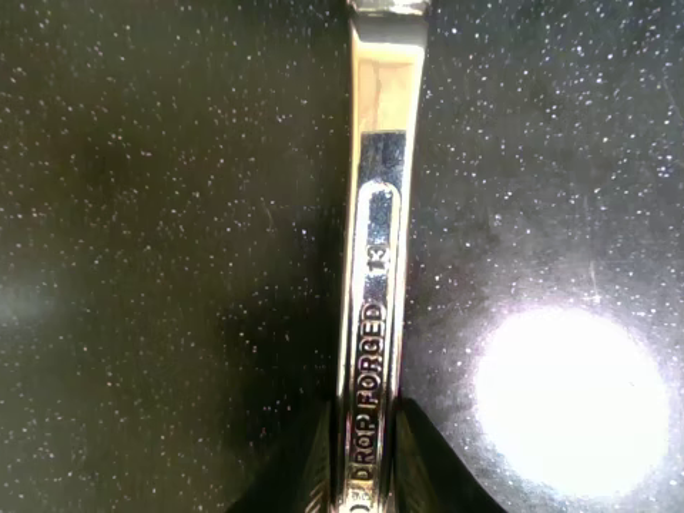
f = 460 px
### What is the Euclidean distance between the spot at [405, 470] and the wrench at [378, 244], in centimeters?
Roughly 4.1 centimeters

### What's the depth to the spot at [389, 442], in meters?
Roughly 0.091 meters

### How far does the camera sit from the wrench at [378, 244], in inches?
Roughly 3.6 inches

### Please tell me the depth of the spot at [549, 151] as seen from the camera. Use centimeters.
Roughly 9.7 centimeters

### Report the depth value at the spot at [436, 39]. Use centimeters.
Roughly 9.8 centimeters

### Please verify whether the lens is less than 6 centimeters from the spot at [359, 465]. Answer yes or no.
No

